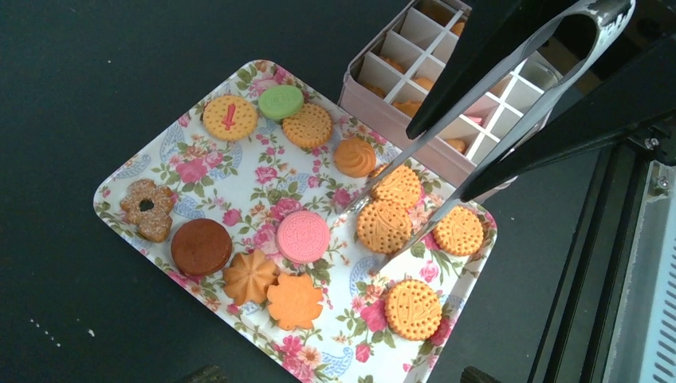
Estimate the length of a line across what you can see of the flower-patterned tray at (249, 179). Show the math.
Real span: about 29.5 cm
Opposite edges: (162, 133), (449, 334)
Span in pixels = sqrt((449 - 162)^2 + (334 - 133)^2) = 350 px
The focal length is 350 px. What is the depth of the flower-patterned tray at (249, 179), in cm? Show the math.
Distance from the camera = focal length * real span / span in pixels = 350 * 29.5 / 350 = 29.5 cm
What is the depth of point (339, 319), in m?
0.279
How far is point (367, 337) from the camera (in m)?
0.278
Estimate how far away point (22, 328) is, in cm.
24.2
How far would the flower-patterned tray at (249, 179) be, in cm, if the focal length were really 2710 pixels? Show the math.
Distance from the camera = focal length * real span / span in pixels = 2710 * 29.5 / 350 = 228.4 cm
